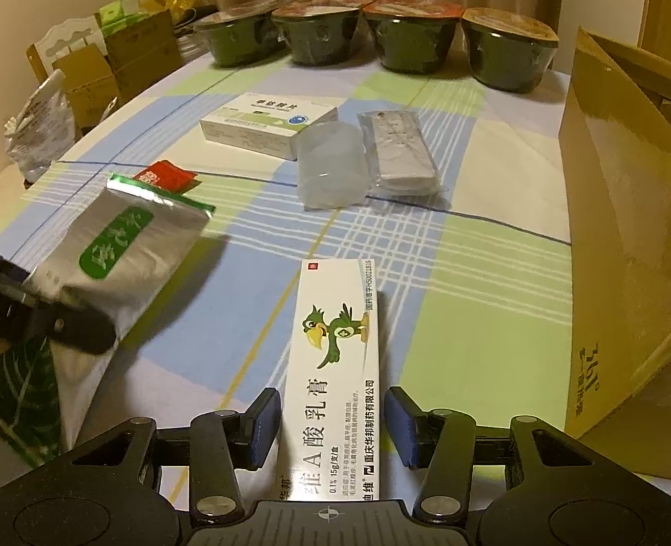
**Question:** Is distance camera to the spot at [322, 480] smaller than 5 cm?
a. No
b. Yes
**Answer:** a. No

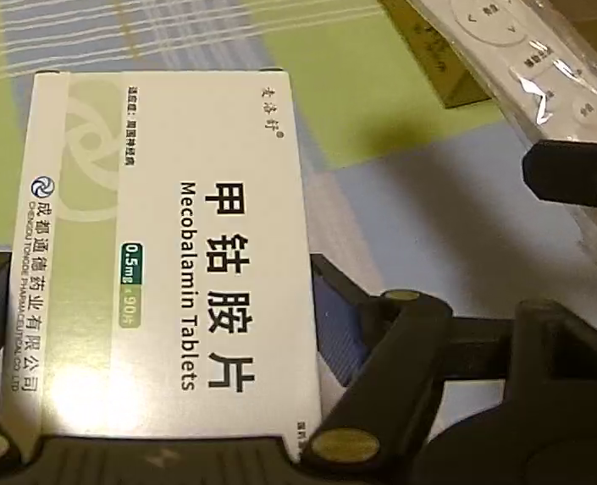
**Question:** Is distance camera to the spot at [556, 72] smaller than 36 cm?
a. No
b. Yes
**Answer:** b. Yes

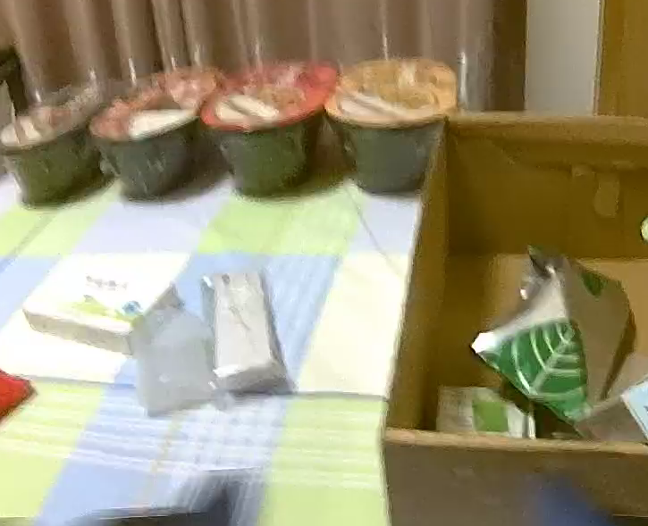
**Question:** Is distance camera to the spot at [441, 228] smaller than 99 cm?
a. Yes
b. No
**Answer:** a. Yes

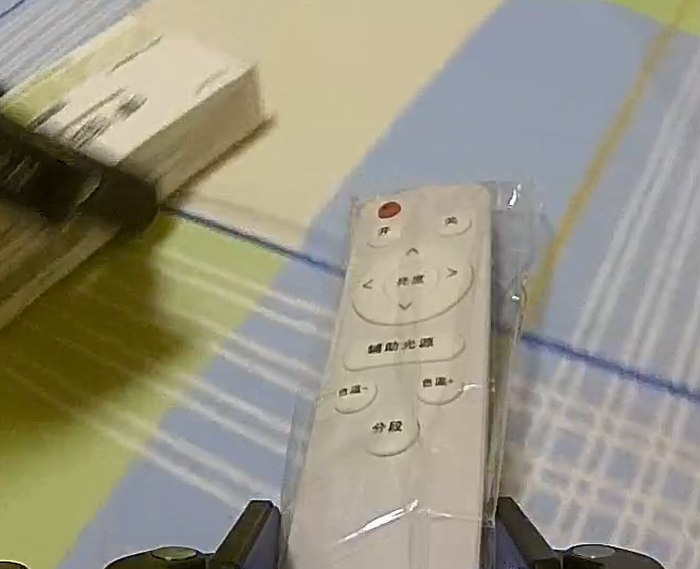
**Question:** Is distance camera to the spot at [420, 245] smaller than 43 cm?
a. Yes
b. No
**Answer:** a. Yes

